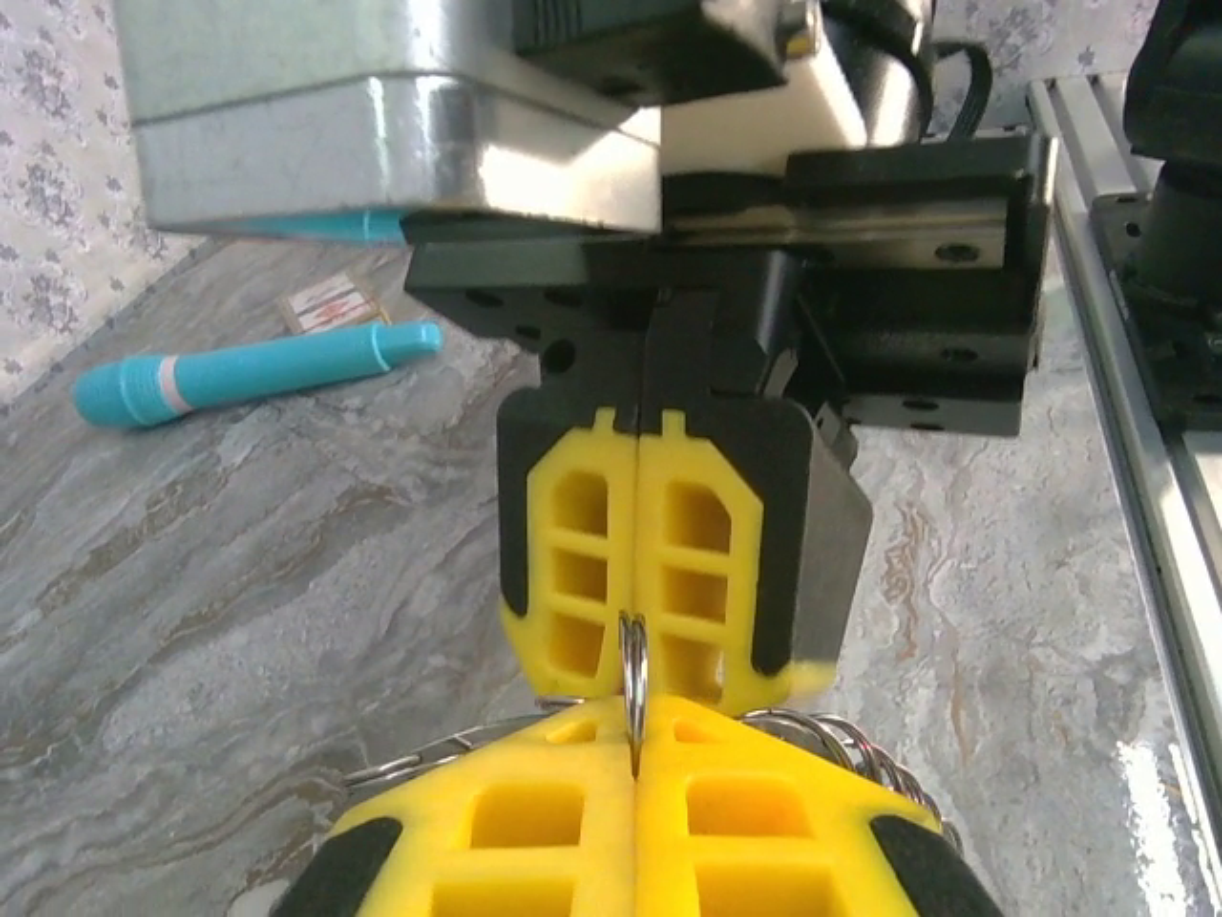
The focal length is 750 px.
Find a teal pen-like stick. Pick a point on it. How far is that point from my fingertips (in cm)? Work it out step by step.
Where the fingertips would meet: at (630, 741), depth ≈ 9.3 cm
Teal pen-like stick: at (138, 390), depth ≈ 46.7 cm
Ahead = object depth - fingertip depth = 46.7 - 9.3 = 37.4 cm
Right of the fingertips ≈ -30.5 cm
Down from the fingertips ≈ -7.8 cm
Straight-line distance = √(ahead² + right² + down²) = √(37.4² + (-30.5)² + (-7.8)²) = 48.9 cm
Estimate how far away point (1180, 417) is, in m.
0.320
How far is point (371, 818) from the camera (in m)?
0.065
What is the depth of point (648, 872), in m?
0.057
